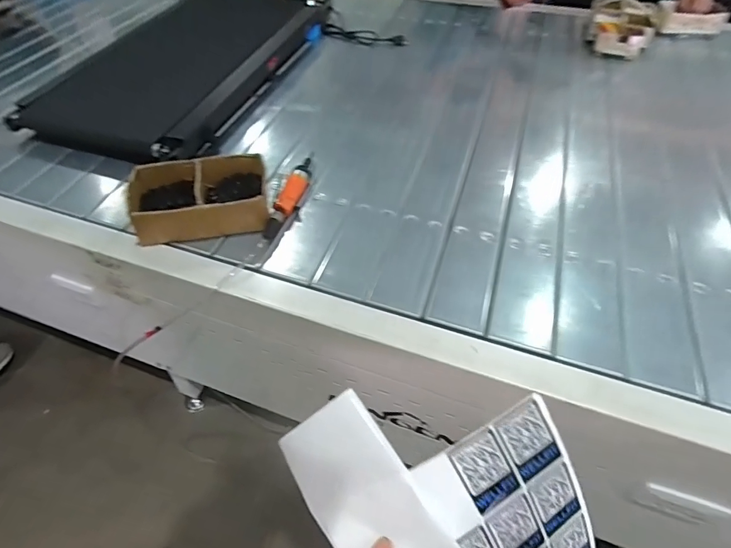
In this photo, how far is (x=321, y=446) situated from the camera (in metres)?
0.310

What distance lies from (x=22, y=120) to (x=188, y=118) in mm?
456

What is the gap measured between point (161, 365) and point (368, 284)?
69.7 centimetres

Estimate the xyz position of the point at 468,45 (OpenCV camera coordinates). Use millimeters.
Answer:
(353, -797, 1579)

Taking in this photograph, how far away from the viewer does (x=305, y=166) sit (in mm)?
978

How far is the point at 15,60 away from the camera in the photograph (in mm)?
1580

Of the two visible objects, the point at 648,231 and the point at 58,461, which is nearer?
the point at 648,231

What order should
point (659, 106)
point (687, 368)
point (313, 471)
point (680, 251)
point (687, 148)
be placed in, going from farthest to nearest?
point (659, 106) > point (687, 148) > point (680, 251) > point (687, 368) > point (313, 471)

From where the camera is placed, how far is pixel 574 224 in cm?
93.6

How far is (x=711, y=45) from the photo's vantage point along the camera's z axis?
1595 millimetres

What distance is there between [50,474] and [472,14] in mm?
2162

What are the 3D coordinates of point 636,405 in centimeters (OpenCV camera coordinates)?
(37.1, 18.3, 65.3)

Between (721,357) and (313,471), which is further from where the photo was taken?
(721,357)

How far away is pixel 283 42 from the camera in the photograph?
4.385ft

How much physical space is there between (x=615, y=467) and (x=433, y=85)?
114.7 centimetres

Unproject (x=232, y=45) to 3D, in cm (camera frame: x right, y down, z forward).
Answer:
(-53.4, -91.1, 169.8)

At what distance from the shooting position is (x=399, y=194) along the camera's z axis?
973 millimetres

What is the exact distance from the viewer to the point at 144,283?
33.48 inches

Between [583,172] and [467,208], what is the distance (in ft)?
1.061

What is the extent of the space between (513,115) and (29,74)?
5.672 ft

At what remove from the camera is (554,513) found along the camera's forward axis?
12.82 inches

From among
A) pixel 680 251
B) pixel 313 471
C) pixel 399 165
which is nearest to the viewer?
pixel 313 471

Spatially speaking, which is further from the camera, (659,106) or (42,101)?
(659,106)
